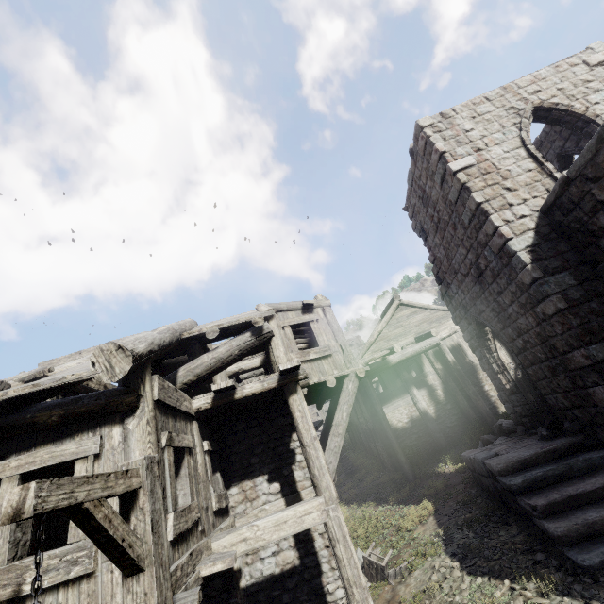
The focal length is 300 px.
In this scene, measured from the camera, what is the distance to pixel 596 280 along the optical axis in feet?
22.4

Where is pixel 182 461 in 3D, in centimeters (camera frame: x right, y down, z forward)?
(-222, 298, 562)

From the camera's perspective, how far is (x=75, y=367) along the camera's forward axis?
598 cm

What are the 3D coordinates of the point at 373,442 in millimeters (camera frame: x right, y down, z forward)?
(4284, 8426, 18156)

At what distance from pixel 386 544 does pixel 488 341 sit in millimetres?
7624

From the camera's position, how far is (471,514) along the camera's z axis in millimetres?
8703

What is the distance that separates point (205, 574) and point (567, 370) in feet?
28.7

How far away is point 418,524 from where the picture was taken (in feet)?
31.6

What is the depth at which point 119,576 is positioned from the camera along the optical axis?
3.62 meters

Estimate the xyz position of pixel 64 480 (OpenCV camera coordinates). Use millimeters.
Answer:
(-1652, 1245, 2102)

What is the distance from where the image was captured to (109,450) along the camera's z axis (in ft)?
14.0

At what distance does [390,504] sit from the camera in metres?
12.5

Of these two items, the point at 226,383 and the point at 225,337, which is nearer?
the point at 226,383

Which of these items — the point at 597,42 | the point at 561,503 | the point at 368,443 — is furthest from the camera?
the point at 368,443

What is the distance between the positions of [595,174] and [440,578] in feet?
30.3

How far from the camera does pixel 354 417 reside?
76.1 ft

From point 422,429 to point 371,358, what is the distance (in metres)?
4.61

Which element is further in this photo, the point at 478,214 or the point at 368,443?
the point at 368,443

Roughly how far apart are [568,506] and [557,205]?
6636mm

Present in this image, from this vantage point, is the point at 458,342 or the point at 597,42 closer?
the point at 597,42

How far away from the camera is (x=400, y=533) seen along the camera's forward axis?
9516 millimetres

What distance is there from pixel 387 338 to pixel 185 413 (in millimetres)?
14580

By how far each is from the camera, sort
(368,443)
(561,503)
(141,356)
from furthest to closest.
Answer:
(368,443) > (561,503) > (141,356)
